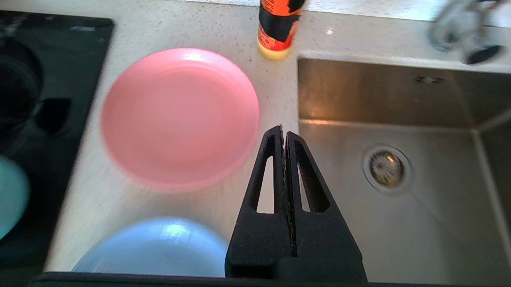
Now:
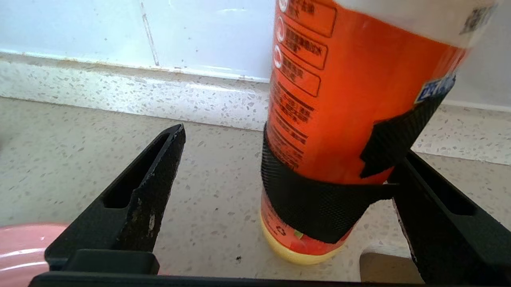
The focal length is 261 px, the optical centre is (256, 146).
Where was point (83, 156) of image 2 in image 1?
[163, 25]
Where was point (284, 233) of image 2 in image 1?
[268, 42]
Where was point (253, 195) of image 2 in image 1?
[252, 37]
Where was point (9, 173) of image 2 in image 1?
[132, 36]
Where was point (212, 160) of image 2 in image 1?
[229, 23]
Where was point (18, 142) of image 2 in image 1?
[123, 20]
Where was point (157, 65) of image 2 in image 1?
out of view
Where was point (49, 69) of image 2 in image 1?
out of view
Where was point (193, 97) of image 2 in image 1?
out of view
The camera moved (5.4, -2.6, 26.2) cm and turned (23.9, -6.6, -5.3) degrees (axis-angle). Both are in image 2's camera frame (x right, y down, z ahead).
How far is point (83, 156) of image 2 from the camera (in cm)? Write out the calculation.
Same point in image 1: (163, 25)
Lens distortion: small
Without the rotation = (163, 25) rotated by (-23.9, 6.6, 5.3) degrees = (208, 138)
Parallax in x = 208 - 83 = 125 px
Pixels from centre = 208 - 256 = -48 px
Depth = (focal length * move right - pixels from centre * move ahead) / parallax = (261 * 5.4 - (-48) * 26.2) / 125 = (1409.4 - (-1257.6)) / 125 = 2667 / 125 = 21.3 cm
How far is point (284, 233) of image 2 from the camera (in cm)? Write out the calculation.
Same point in image 1: (268, 42)
Lens distortion: small
Without the rotation = (268, 42) rotated by (-23.9, 6.6, 5.3) degrees = (301, 158)
Parallax in y = 158 - 233 = -75 px
Pixels from centre = 158 - 146 = 12 px
Depth = (focal length * move down - pixels from centre * move ahead) / parallax = (261 * (-2.6) - 12 * 26.2) / (-75) = (-678.6 - 314.4) / (-75) = -993 / (-75) = 13.2 cm
